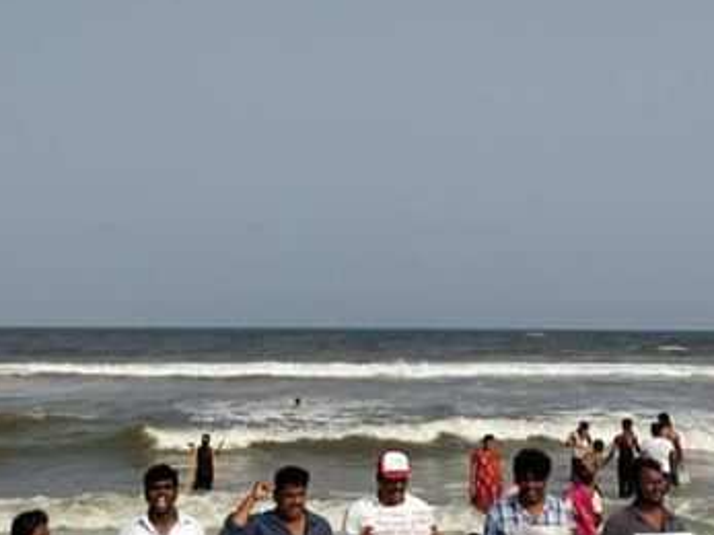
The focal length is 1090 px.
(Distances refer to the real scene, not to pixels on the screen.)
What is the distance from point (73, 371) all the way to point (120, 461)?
29767 mm

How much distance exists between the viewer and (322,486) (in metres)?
20.1

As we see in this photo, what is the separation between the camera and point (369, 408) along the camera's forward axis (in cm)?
3572

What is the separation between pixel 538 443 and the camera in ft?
88.7

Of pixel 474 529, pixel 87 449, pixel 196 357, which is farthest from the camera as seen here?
pixel 196 357

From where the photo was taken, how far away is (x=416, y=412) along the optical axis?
34.1 metres

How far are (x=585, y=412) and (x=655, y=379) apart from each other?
15963 mm

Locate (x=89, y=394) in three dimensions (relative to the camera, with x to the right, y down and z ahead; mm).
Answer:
(-9682, 4610, 39599)

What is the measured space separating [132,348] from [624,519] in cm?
7267

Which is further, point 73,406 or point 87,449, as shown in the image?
point 73,406

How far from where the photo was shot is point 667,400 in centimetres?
3843

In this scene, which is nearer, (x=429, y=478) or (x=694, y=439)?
(x=429, y=478)

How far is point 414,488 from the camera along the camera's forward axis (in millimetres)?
19643

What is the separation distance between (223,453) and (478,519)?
1035 cm

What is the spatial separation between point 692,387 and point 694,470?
73.9 feet

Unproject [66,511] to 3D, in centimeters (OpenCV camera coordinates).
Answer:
(-445, 376, 1677)

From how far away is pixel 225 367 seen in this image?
5655cm

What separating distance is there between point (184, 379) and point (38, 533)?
140 feet

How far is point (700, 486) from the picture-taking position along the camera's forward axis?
66.9 feet

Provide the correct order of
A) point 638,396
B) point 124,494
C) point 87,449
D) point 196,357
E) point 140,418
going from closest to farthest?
point 124,494 < point 87,449 < point 140,418 < point 638,396 < point 196,357

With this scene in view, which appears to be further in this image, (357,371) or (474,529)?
(357,371)

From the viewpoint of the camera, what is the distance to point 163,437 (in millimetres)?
27025

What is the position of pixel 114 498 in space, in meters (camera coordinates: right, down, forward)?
(-3.90, 3.73, 17.52)
